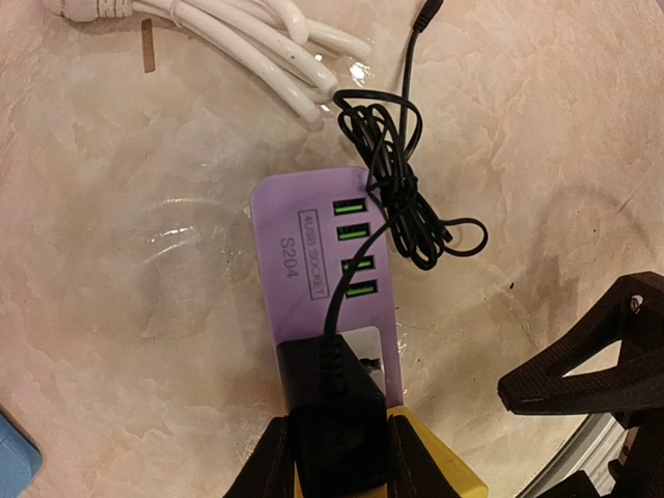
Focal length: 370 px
The depth of the spot at pixel (194, 218) is 6.0 inches.
The estimated depth of the spot at pixel (243, 225) from the camera is 6.2 inches.
Going straight from the spot at pixel (255, 344) to the spot at pixel (307, 329) covers 1.7 inches.
